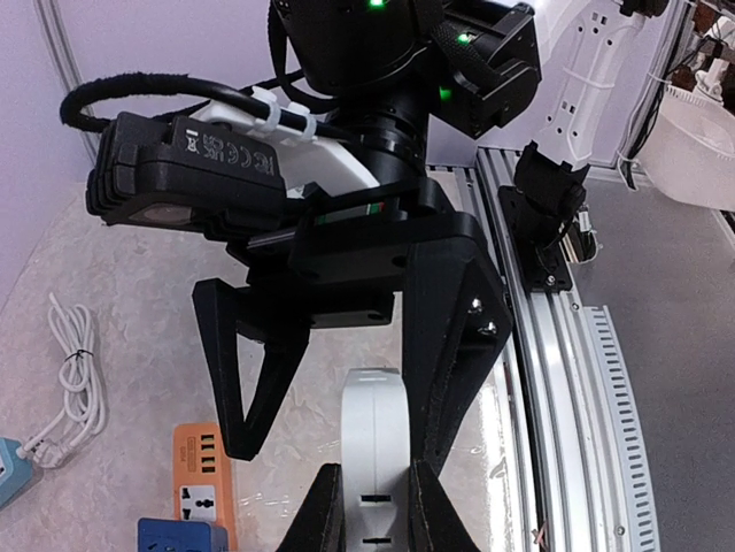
[request] How far away from the viewer does pixel (633, 533) sit (m)? Just the number.
[reply] 0.294
[request] For the log: distance between pixel (299, 336) and pixel (186, 205) (m)? Just the number.
[reply] 0.118
[request] Pixel (208, 332) or pixel (578, 496), which one's closer?
[reply] pixel (208, 332)
[request] Estimate the real-world distance between pixel (373, 142) and pixel (609, 267). (in m) Just the number.
[reply] 0.488
